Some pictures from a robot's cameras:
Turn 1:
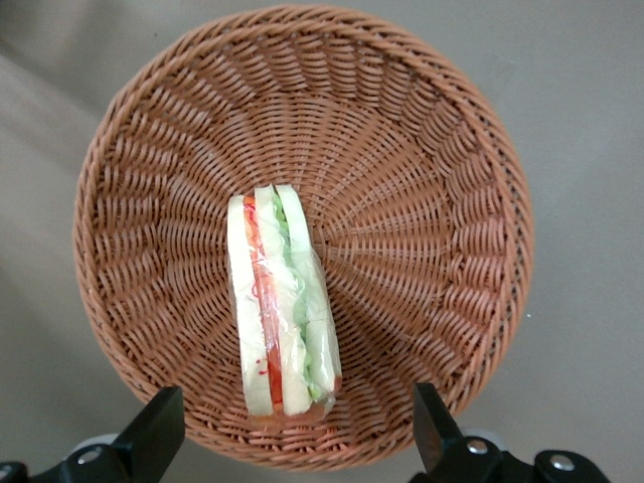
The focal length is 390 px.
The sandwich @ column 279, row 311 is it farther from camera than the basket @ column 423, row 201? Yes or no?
no
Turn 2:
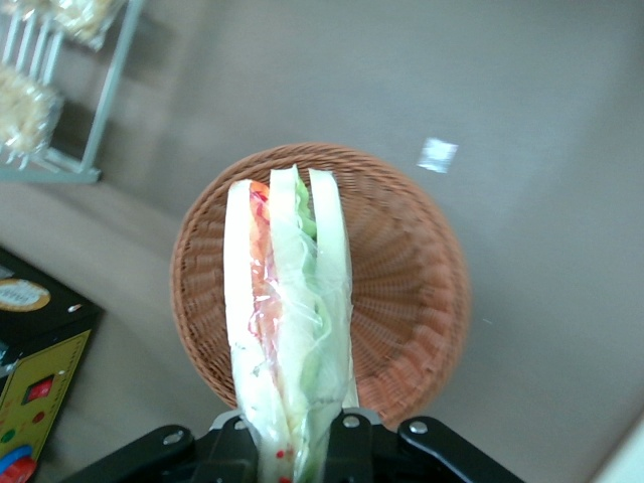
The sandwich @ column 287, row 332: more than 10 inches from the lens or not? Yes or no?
no
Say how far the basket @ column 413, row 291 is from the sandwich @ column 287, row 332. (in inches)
11.3
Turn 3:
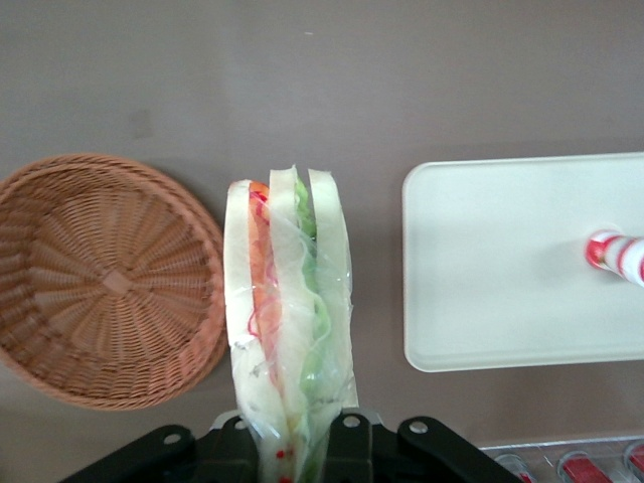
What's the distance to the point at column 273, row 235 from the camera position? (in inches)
6.2
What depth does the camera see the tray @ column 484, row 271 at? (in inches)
19.1
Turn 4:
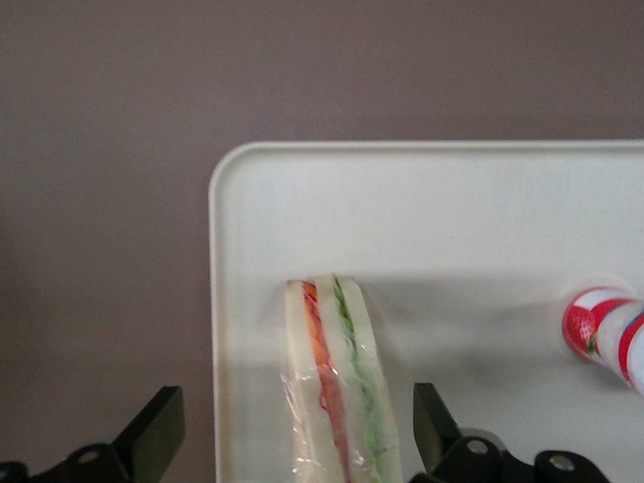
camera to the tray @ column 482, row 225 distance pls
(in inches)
9.9
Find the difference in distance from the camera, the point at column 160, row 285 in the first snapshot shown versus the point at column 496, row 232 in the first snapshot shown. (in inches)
2.3
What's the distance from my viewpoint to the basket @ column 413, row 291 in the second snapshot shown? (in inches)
15.7
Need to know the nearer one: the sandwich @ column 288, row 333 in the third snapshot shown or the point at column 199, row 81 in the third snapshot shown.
sandwich @ column 288, row 333 in the third snapshot shown
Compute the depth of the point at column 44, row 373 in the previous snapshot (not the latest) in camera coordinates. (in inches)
17.8
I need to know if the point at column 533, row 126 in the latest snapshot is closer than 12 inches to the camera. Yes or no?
yes
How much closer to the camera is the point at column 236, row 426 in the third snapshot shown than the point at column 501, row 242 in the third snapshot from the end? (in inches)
10.9
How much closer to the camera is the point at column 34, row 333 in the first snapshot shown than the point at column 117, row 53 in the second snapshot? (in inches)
4.1
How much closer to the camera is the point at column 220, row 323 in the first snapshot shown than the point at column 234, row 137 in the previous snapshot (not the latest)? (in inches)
6.0
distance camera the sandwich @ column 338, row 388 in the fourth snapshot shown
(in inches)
7.4
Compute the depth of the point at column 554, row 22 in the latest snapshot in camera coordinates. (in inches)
9.6
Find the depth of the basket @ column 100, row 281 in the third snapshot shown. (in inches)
18.3
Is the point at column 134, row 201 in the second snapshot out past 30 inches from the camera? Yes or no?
no
